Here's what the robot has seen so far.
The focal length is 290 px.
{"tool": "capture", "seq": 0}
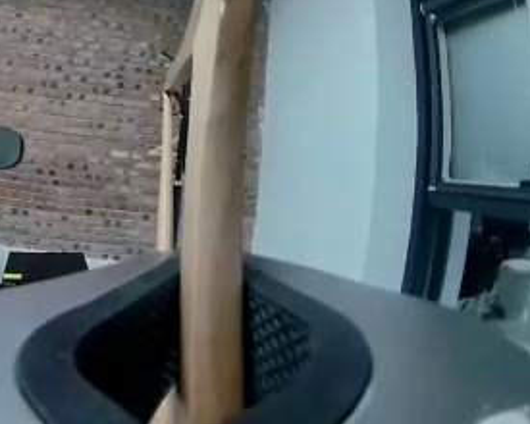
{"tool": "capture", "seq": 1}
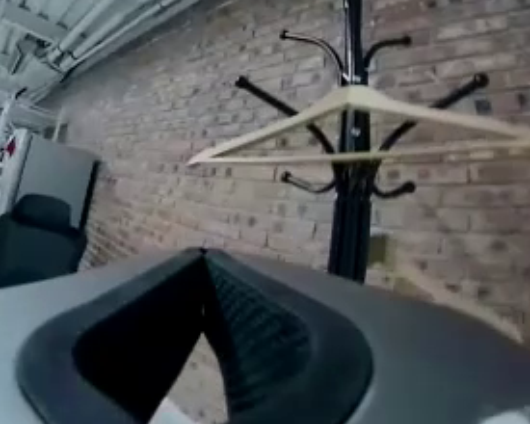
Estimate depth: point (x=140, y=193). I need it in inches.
61

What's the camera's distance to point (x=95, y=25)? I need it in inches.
67

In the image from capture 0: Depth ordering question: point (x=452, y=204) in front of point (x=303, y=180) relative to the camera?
yes

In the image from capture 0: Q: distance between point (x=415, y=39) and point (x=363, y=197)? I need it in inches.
28

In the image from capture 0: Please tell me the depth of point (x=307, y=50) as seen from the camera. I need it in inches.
57

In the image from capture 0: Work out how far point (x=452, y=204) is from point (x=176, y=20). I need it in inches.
75

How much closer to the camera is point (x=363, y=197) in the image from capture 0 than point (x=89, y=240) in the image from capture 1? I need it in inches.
28

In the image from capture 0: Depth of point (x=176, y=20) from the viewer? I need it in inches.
63

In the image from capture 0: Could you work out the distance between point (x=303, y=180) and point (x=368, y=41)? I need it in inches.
30

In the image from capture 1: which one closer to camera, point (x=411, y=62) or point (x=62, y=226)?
point (x=411, y=62)

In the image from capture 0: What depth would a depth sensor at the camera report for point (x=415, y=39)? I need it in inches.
42

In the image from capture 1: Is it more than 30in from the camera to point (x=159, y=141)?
yes

